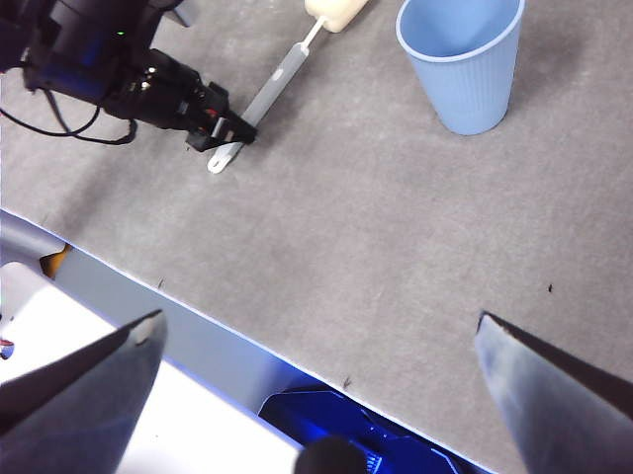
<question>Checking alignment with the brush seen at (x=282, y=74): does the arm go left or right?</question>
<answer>left</answer>
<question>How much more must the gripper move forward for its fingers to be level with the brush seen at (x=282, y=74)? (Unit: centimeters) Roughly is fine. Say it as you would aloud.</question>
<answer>thirty-nine centimetres</answer>
